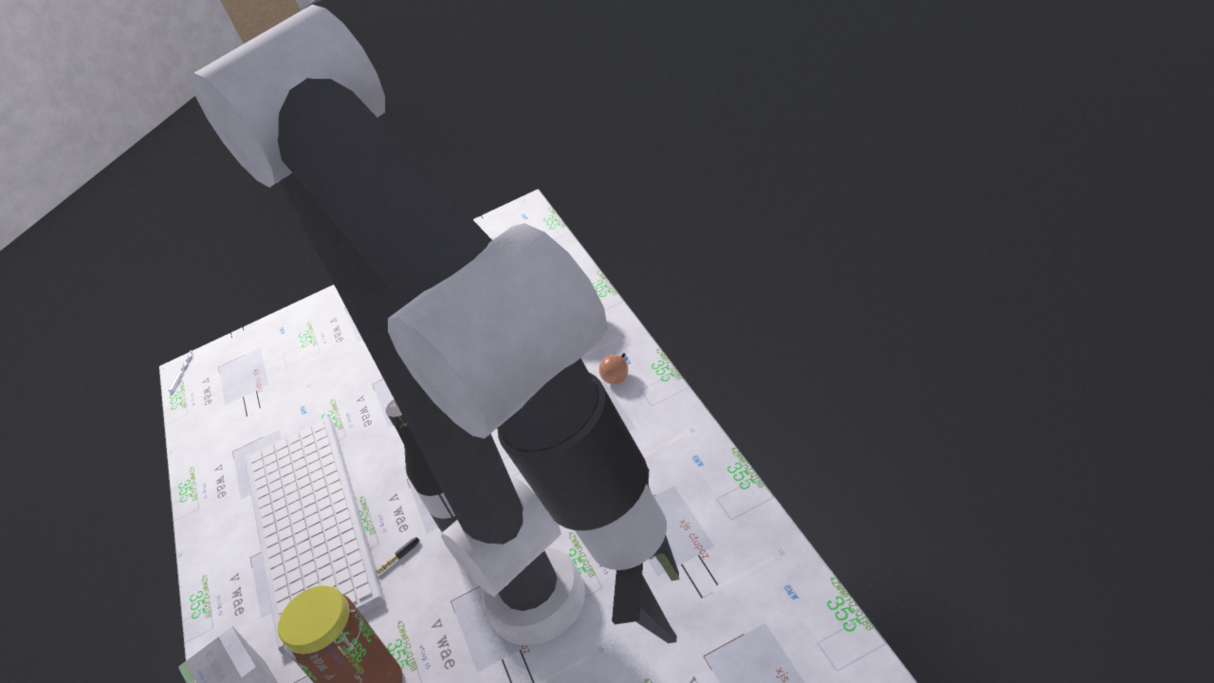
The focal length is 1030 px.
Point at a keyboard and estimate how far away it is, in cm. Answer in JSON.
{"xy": [309, 521], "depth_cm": 132.5}
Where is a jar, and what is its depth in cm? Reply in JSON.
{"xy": [334, 639], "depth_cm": 102.0}
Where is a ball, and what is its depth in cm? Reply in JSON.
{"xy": [613, 369], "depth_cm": 135.8}
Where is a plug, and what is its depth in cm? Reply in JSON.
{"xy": [399, 553], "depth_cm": 125.4}
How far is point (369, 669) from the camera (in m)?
1.06
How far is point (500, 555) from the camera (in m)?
1.03
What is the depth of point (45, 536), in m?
2.87
